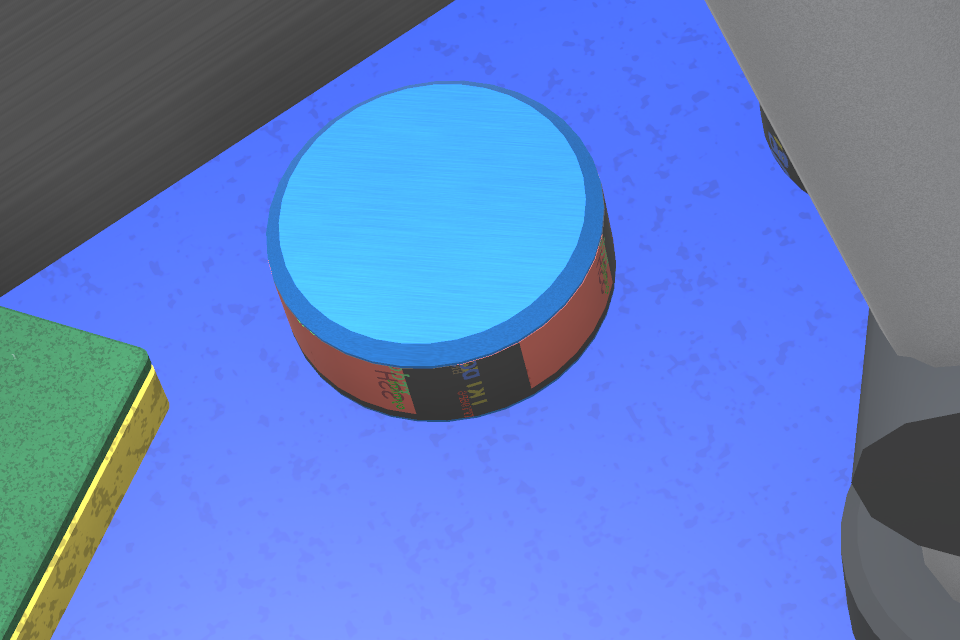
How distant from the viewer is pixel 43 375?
2.765 feet

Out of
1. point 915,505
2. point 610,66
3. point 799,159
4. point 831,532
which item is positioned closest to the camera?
point 799,159

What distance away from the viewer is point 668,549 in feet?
2.70

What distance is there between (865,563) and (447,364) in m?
0.12

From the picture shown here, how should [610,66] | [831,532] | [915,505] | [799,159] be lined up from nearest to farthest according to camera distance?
[799,159] < [915,505] < [831,532] < [610,66]

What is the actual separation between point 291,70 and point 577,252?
11.2 cm

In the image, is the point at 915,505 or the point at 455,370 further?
the point at 455,370

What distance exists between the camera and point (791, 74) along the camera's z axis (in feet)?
1.95

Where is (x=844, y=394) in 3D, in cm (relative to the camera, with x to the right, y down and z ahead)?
(9.0, 1.8, 83.8)

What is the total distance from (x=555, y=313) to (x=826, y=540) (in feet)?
0.28

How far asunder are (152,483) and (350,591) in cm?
6.2

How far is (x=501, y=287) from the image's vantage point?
0.83m

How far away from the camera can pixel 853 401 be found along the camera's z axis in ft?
2.74

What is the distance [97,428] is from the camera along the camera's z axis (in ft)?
2.73

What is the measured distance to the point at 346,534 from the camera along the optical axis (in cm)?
83.7

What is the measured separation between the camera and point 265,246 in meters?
0.89

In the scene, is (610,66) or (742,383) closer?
(742,383)

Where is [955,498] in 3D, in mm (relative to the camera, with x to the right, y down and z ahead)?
(97, 36, 693)

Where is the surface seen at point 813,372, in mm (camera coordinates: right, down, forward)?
(83, 13, 842)

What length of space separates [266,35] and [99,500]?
132 mm

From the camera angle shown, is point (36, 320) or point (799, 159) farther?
point (36, 320)

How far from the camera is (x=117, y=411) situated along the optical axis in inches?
32.85

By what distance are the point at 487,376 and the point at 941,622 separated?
0.13 m
